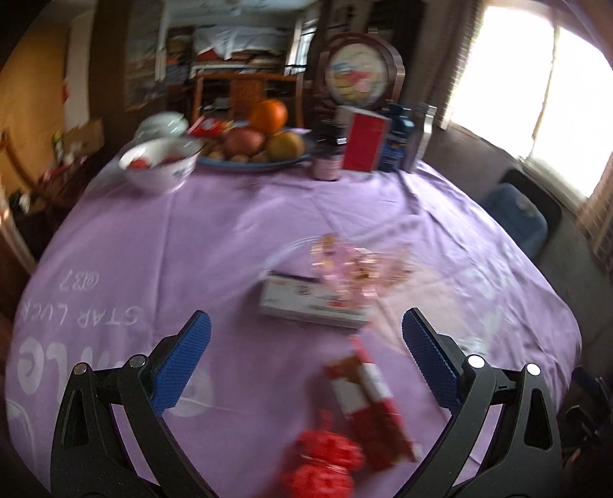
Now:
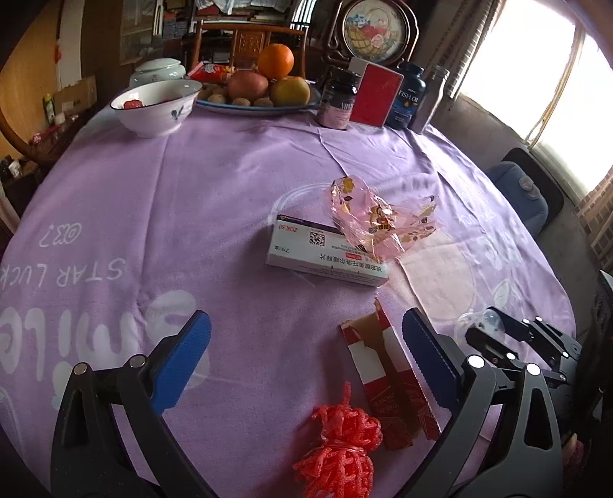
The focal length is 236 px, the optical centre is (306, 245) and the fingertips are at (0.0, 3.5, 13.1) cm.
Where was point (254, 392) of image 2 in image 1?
[249, 419]
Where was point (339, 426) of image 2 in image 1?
[319, 447]
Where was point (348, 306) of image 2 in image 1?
[333, 347]
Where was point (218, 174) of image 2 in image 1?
[219, 233]
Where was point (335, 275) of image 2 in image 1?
[320, 321]
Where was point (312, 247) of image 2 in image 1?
[299, 298]
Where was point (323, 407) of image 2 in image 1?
[307, 432]
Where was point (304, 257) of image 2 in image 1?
[292, 307]
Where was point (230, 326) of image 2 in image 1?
[230, 365]
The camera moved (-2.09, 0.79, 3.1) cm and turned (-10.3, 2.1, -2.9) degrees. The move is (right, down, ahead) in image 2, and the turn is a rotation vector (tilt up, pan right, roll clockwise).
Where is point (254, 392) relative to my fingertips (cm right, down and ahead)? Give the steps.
Match in image 1: (249, 419)
Lens distortion: too large to triangulate
Depth by eye ≈ 12.8 cm
Right of the camera ≈ -3.4 cm
Down from the camera ≈ 9.5 cm
Offset = (right, down, depth) - fingertips = (-3.4, 9.5, 12.8) - (0.0, 3.5, 13.1) = (-3.4, 6.0, -0.3) cm
If I closed now, would that point be between the fingertips? no
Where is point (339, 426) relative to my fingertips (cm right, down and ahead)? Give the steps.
Match in image 1: (319, 447)
Lens distortion: too large to triangulate
Depth by eye ≈ 10.5 cm
Right of the camera ≈ 1.9 cm
Down from the camera ≈ 10.4 cm
Offset = (right, down, depth) - fingertips = (1.9, 10.4, 10.5) - (0.0, 3.5, 13.1) = (1.9, 6.9, -2.6) cm
If I closed now, would that point be between the fingertips? no
